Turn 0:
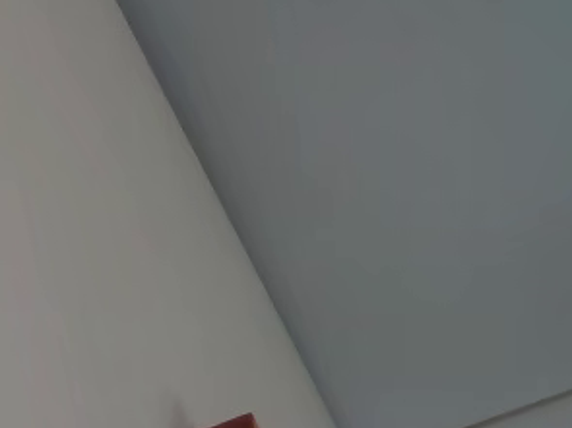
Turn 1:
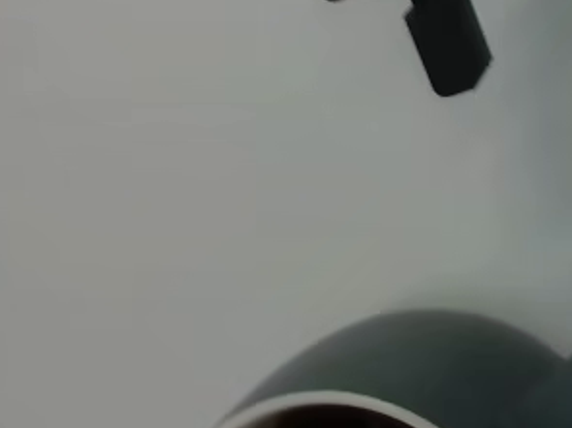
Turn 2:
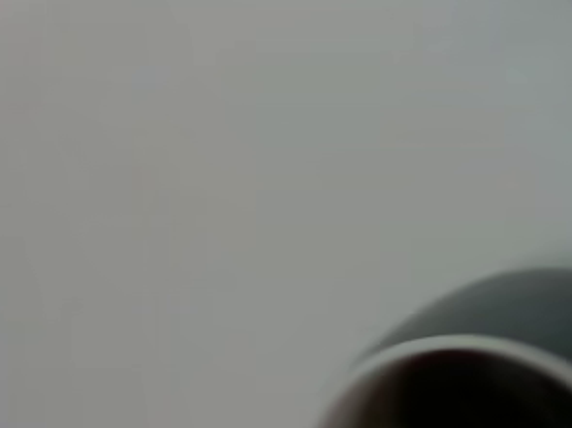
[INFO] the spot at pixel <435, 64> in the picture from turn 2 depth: 0.298 m.
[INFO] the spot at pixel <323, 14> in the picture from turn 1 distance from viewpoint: 0.314 m.
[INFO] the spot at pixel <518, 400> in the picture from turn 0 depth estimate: 0.635 m.
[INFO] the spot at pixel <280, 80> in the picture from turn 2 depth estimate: 0.316 m.
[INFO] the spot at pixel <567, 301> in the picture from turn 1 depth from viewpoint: 0.293 m.
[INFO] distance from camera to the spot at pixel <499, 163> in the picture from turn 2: 0.293 m.
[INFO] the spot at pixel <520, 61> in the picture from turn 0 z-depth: 0.526 m.
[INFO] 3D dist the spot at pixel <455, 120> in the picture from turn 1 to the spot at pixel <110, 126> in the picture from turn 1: 0.102 m.
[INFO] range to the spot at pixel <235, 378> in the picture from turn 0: 0.390 m.
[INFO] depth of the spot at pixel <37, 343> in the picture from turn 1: 0.357 m.
